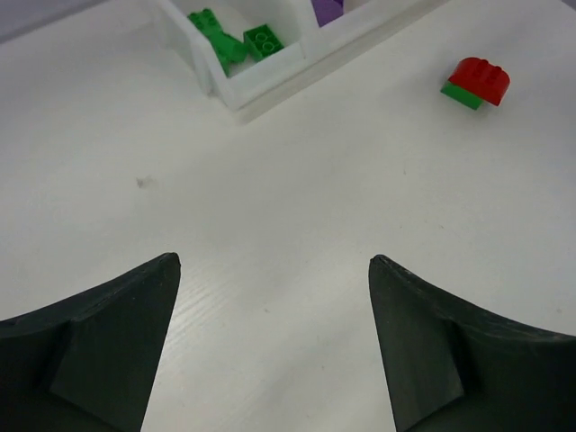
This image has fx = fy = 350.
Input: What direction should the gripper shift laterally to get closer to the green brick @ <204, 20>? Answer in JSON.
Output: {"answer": "left"}
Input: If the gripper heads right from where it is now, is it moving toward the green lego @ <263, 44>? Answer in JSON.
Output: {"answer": false}
